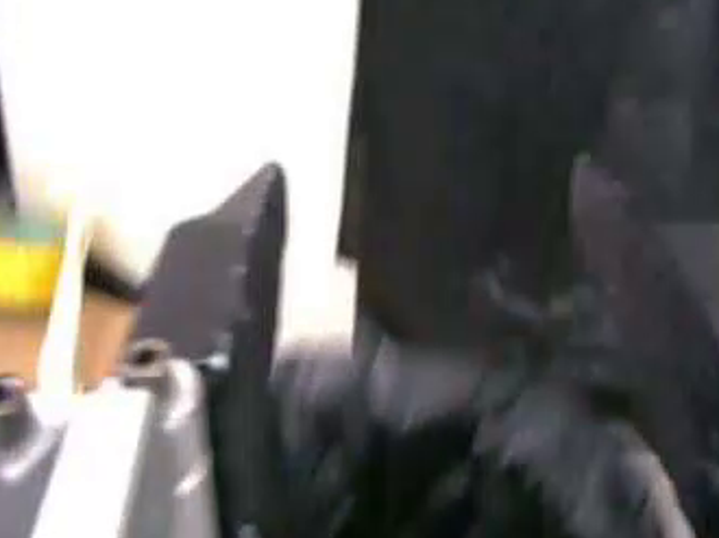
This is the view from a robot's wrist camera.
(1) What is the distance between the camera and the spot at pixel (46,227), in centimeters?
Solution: About 75 centimeters from the camera.
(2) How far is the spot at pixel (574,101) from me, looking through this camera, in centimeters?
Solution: Roughly 39 centimeters from the viewpoint.
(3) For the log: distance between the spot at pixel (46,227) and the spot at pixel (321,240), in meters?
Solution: Approximately 0.33 meters.
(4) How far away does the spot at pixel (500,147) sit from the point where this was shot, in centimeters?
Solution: Its depth is about 42 centimeters.
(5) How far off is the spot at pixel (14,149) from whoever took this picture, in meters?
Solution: It's about 0.80 meters away.
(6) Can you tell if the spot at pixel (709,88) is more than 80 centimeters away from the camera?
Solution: no
